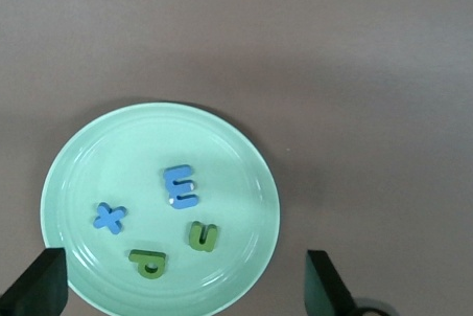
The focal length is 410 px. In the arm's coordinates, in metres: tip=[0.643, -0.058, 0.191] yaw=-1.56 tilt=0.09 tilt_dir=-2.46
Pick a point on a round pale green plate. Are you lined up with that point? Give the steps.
Round pale green plate: pixel (114, 162)
Spot straight below the gripper: (187, 157)
Error right in the image ≈ -0.064 m
Error up in the image ≈ -0.003 m
Image right, in the arm's axes = (cos(yaw), sin(yaw)) = (cos(-1.56), sin(-1.56)) = (0.011, -1.000)
Image up, in the arm's axes = (-sin(yaw), cos(yaw)) = (1.000, 0.011)
Move = error right * image right + error up * image up = -0.064 * (0.011, -1.000) + (-0.003) * (1.000, 0.011) = (-0.004, 0.064) m
Target = tip + move = (0.643, -0.058) + (-0.004, 0.064) = (0.639, 0.006) m
Distance to move = sqrt((-0.004)^2 + 0.064^2) = 0.064 m
Lined up (within 0.02 m)? 0.064 >= 0.02, so no
